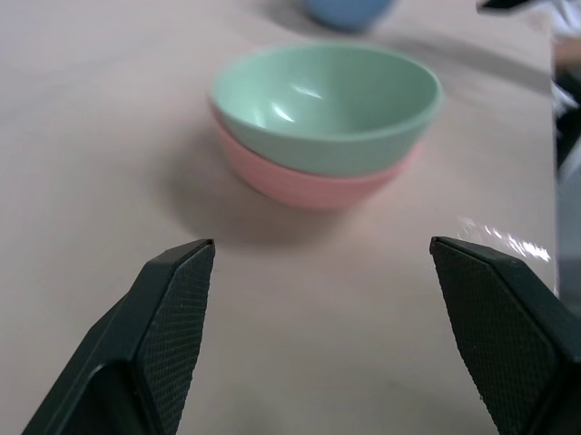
Does the spot at (552,116) lie beyond 80 centimetres of the camera? Return a boolean. False
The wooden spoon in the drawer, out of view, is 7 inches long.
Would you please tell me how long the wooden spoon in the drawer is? The wooden spoon is 7 inches long.
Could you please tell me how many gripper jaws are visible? There are two gripper jaws visible.
What distance is the spot at (384,155) from the camera at? Roughly is fine. 19 centimetres.
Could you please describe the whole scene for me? A green bowl rests inside a pink bowl on a pale, smooth surface, with the two dark jaws of a gripper in the foreground. A blurry blue object sits further back near the top of the photo. The background at the right edge is out of focus.
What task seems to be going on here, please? Stacking bowls
Of the pink bowl located at (304,179) and the spot at (324,106), which has the smaller depth? The pink bowl located at (304,179).
